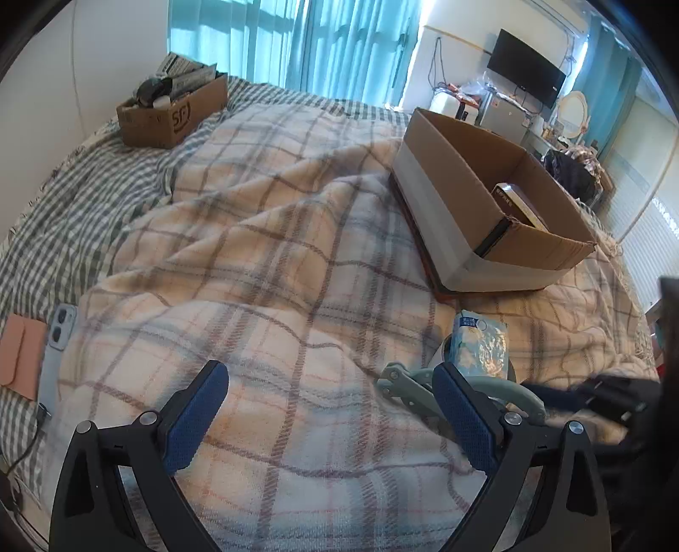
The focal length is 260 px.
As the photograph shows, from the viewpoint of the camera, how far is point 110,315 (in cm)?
13.7

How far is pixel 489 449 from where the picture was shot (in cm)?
5.7

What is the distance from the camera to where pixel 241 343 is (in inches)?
6.08

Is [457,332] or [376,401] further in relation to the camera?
[457,332]

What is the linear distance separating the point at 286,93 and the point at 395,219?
486 mm

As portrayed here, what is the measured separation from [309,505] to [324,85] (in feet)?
8.060

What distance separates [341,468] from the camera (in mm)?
110

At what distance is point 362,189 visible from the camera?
0.869ft

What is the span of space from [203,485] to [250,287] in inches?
5.72

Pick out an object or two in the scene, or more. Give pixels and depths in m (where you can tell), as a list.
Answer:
- phone (57, 340)
- small dark carton (516, 202): 0.226 m
- open cardboard box (450, 238): 0.199 m
- pliers (403, 382): 0.161 m
- plaid blanket (263, 263): 0.205 m

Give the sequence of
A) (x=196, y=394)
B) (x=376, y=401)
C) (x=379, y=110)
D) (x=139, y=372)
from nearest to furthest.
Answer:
(x=196, y=394) → (x=139, y=372) → (x=376, y=401) → (x=379, y=110)

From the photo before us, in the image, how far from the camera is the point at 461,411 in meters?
0.079

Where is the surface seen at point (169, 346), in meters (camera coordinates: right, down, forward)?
(-0.092, 0.032, 0.128)

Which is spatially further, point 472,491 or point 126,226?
point 126,226

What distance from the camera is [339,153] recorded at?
0.275 meters

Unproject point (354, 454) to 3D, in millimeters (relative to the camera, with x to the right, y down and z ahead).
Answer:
(13, 87, 119)

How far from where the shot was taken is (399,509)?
86 millimetres

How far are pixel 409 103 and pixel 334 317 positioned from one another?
7.443ft
